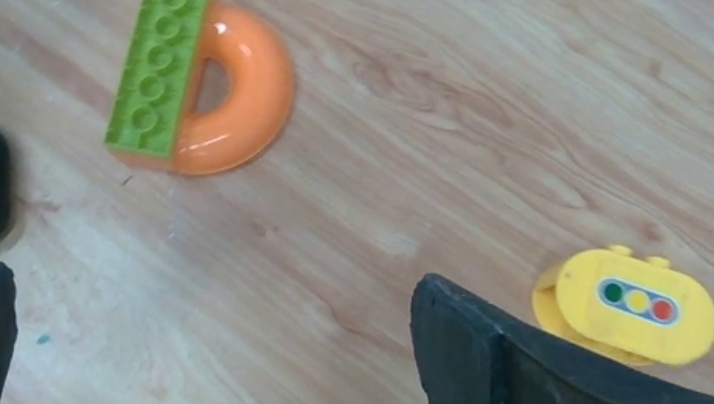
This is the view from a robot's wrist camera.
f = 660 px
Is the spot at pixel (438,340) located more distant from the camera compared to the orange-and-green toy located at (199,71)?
No.
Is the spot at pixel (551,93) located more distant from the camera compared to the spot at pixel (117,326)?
Yes.
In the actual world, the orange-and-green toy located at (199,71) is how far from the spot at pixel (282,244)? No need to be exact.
About 10 cm.
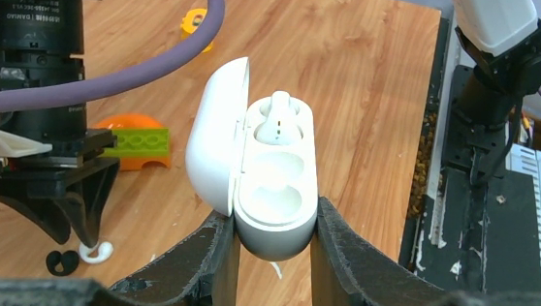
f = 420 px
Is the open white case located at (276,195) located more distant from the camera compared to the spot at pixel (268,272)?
No.
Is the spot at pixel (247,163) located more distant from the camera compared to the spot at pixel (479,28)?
No.
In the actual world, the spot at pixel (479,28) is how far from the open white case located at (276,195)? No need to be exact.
About 35 cm.
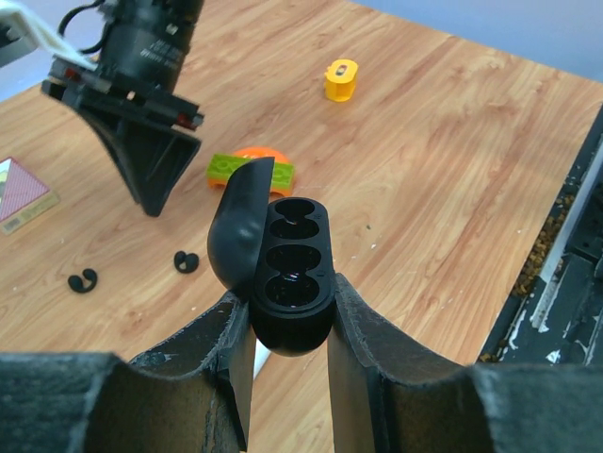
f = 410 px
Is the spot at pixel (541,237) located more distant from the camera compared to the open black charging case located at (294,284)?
Yes.
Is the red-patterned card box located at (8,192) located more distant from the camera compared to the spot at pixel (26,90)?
No.
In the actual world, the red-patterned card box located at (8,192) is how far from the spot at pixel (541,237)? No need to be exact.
About 60 cm.
